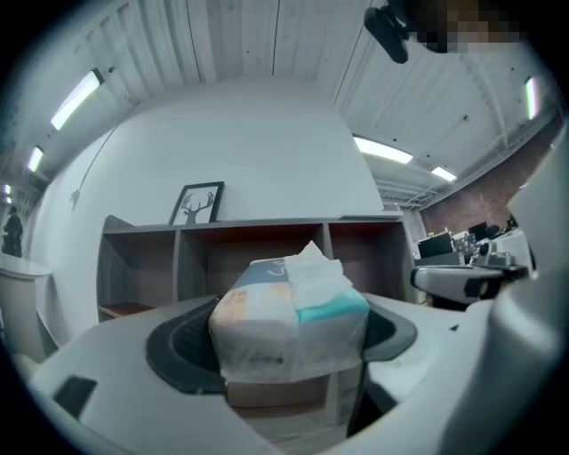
Give me the direct distance from the spot at 222,283 to the spot at 373,172. (Unit: inches) Answer in JSON. -> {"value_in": 117.4}
What's the distance between the spot at 299,168 and the spot at 236,136, in inches? Answer in JSON. -> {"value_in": 13.3}
Roughly how far is the spot at 196,187 from the spot at 193,227 in the actual scene, in inches? Answer in JSON. -> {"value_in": 9.9}
I want to know how far the spot at 193,227 is from the camera. (Unit: inches) Answer in JSON. -> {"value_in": 9.6}
between the spot at 236,136 and the spot at 222,283 which is further from camera
Answer in JSON. -> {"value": "spot at 236,136"}
